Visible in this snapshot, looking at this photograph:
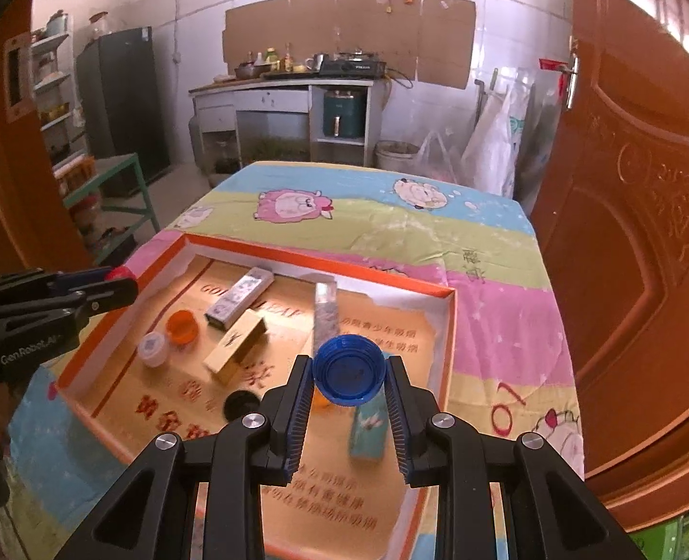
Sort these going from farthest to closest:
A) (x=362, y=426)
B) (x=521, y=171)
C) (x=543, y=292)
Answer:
(x=521, y=171), (x=543, y=292), (x=362, y=426)

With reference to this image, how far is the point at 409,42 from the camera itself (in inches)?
54.96

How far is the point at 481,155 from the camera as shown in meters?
1.143

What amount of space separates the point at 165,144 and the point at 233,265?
278.3 cm

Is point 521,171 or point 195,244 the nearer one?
point 195,244

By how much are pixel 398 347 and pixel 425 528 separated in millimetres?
142

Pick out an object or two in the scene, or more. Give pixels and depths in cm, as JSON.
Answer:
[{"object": "blue cap", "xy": [348, 375], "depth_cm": 11.8}]

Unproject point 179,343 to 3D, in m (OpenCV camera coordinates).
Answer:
(-0.142, 0.053, 0.223)

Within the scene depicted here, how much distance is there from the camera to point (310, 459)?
16.8 centimetres

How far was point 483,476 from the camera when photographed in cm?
5.2

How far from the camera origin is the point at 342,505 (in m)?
0.145

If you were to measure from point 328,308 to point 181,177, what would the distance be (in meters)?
2.531

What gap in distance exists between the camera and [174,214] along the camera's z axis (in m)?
1.708

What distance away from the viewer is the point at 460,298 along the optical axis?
0.280 meters

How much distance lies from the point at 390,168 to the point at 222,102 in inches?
44.48

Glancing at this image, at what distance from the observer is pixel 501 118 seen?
98.6 cm

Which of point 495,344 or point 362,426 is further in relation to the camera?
point 495,344

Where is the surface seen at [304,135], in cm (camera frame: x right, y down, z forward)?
(-26.8, -94.8, 177.7)
